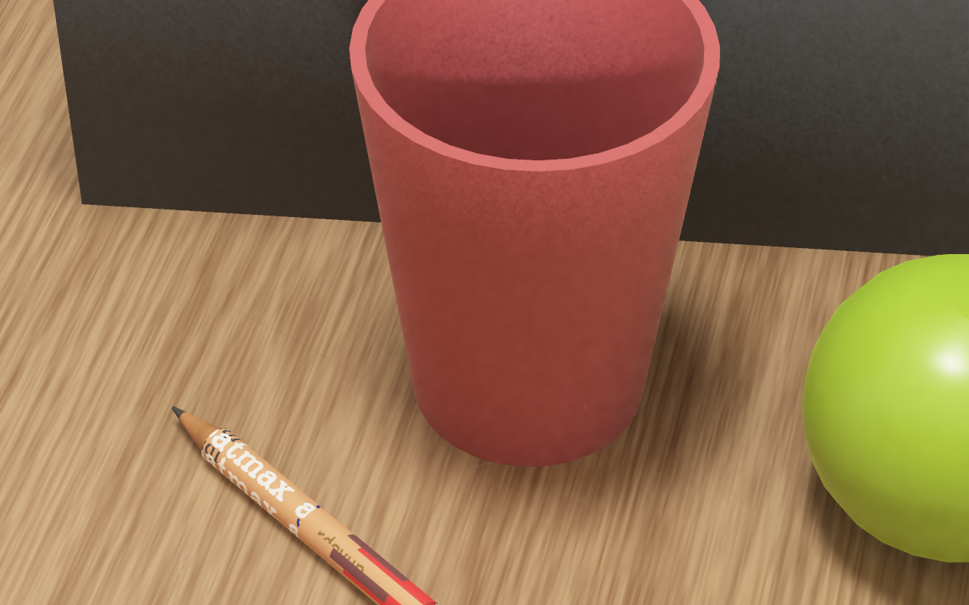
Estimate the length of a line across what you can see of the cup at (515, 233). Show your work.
Actual size ~ 5.8 cm
Edges: (383, 233), (680, 233)
Size in pixels = 680 - 383 = 297 px
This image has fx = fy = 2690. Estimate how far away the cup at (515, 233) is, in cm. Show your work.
Distance from the camera = focal length * actual size / size in pixels = 2690 * 5.8 / 297 = 52.5 cm
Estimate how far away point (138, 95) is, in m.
0.594
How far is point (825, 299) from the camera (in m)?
0.597
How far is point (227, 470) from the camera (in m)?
0.554
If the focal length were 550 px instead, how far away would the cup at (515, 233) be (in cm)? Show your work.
Distance from the camera = focal length * actual size / size in pixels = 550 * 5.8 / 297 = 10.7 cm
